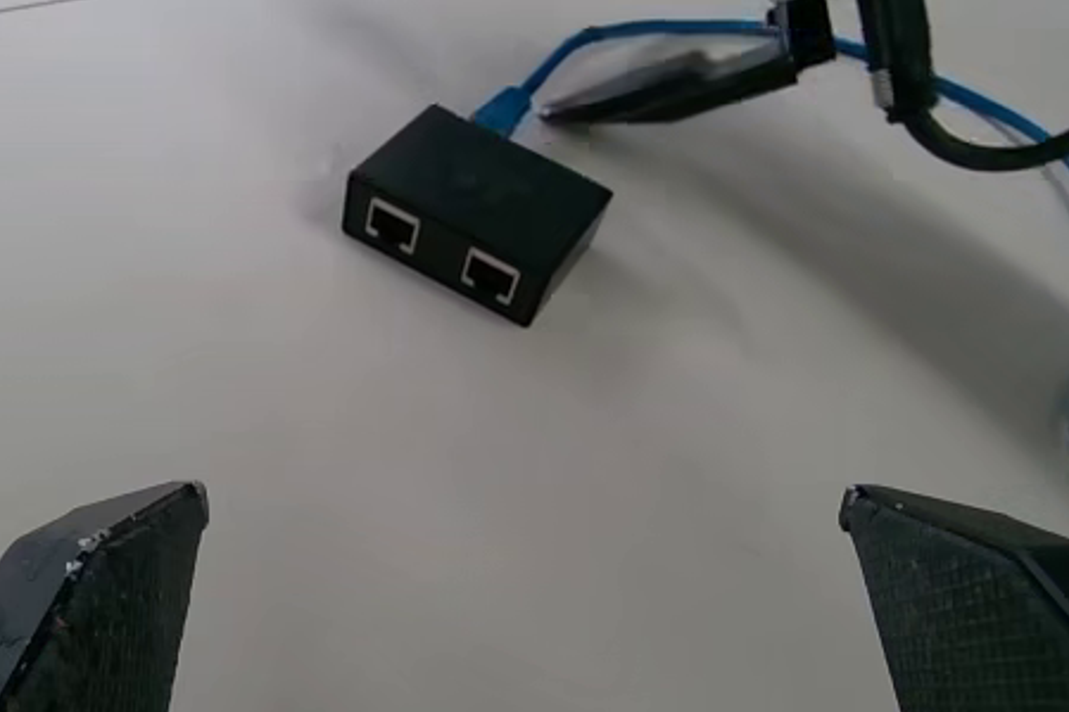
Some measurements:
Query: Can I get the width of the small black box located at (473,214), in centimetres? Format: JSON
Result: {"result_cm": 5.5}
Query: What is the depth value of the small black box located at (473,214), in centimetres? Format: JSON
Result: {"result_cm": 21.8}
